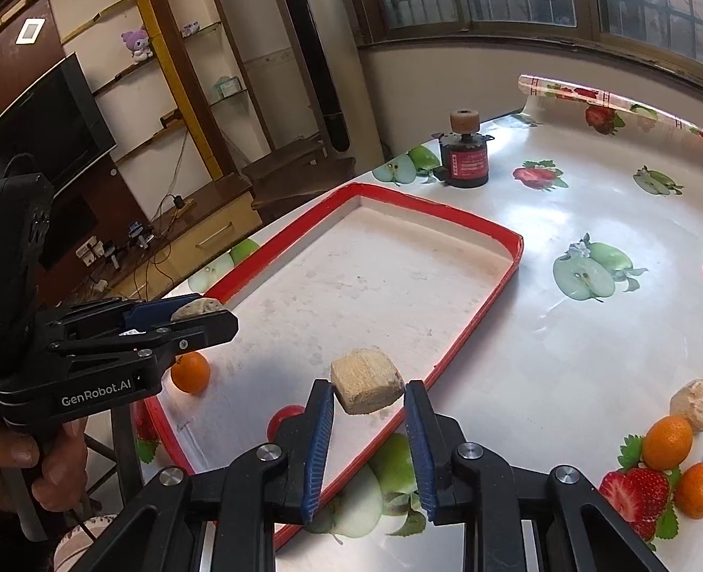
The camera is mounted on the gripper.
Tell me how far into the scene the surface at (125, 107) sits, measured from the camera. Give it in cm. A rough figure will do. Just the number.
135

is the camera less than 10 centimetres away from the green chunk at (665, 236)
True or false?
not visible

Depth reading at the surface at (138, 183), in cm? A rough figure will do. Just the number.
163

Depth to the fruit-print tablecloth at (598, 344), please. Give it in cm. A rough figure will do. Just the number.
18

